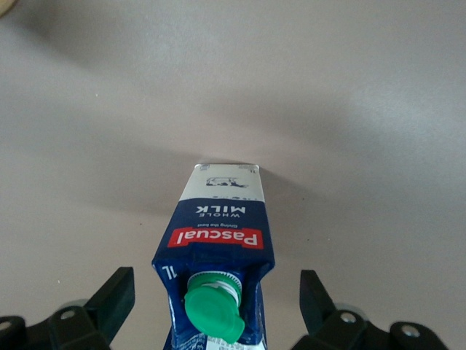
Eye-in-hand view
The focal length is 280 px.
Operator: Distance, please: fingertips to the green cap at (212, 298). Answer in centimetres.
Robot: approx 2.6 centimetres
